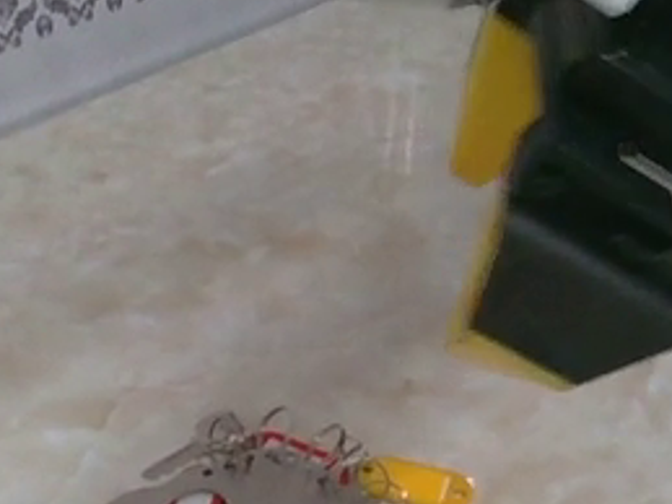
At what distance from the camera does point <304, 123> appear? A rough figure will do. Tell me briefly.
About 685 mm from the camera.

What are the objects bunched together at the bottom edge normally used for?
Keys like these are normally used to lock and unlock things such as doors.

Say the depth of the yellow key at <419, 487>. A rough figure will do. Answer in a sentence.
I'd say 422 mm.

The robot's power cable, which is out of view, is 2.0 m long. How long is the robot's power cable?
2.0 m

How far apart, point to point, are point <338, 263> and the yellow key at <419, 487>? A rough figure will do. Tell me briefly.
Around 166 mm, point to point.

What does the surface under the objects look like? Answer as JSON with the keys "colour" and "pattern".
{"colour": "beige", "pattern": "marbled"}

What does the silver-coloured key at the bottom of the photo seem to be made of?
It seems to be made of metal.

Could you check if point <162, 362> is closer to the camera than 200 mm? Yes or no?
no

